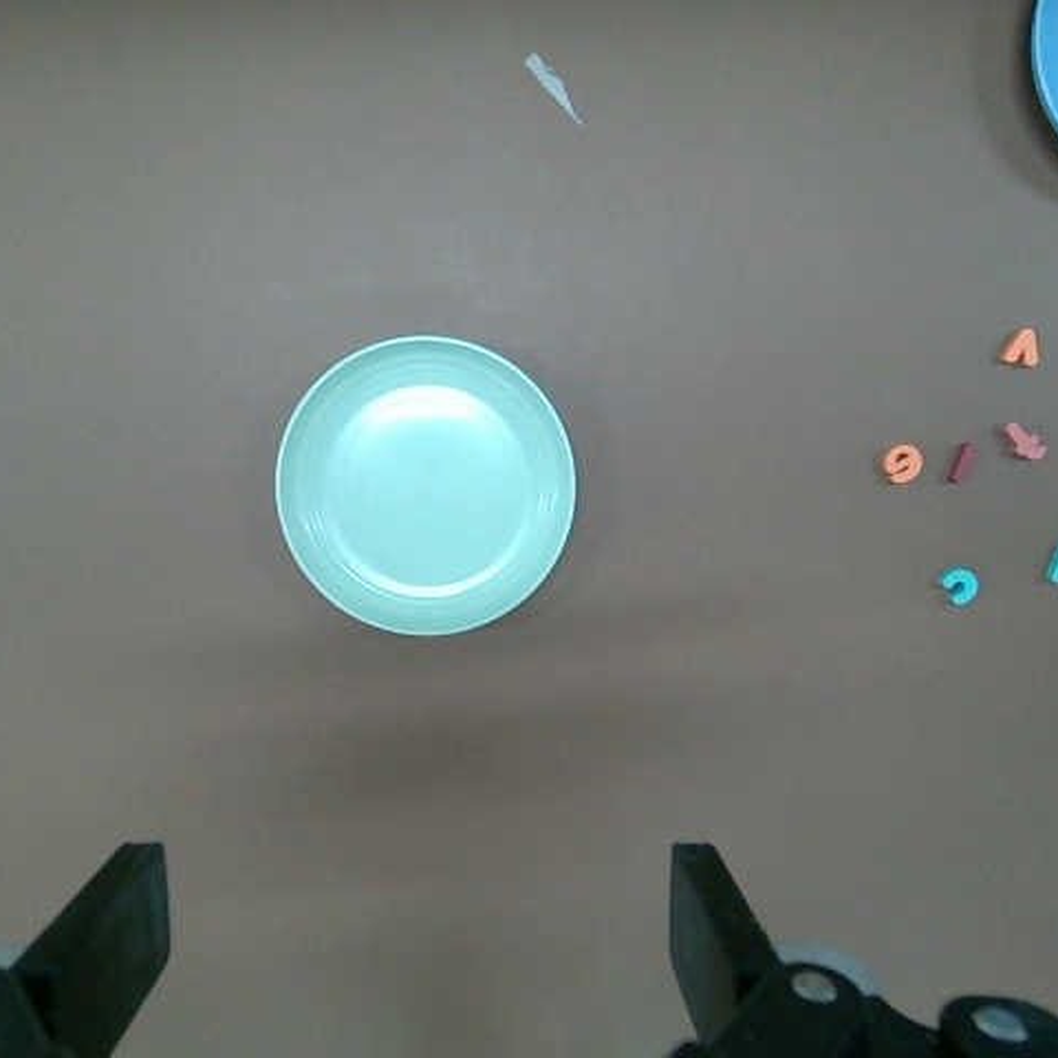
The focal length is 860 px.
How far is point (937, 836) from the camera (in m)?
0.624
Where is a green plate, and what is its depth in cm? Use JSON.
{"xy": [426, 468], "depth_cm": 57.9}
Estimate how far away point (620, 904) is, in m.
0.627
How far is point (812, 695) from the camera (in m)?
0.609
